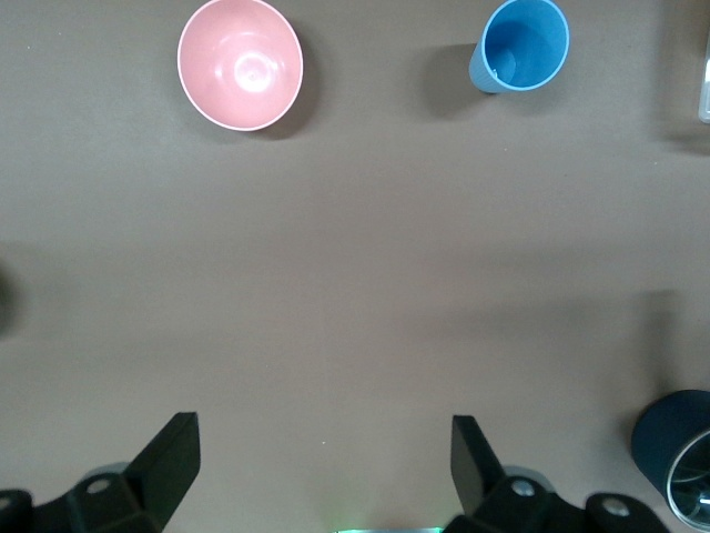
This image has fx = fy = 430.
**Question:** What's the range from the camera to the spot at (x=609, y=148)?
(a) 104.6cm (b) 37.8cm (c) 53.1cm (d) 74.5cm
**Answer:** c

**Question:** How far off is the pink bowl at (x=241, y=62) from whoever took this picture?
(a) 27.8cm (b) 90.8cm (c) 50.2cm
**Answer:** c

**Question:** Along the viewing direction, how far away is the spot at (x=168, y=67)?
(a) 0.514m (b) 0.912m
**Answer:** a

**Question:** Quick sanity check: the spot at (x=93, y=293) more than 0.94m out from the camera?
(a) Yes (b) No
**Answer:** b

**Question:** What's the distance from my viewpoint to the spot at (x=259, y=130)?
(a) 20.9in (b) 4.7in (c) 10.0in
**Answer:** a

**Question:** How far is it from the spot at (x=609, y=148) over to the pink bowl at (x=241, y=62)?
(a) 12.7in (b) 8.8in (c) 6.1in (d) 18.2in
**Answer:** d

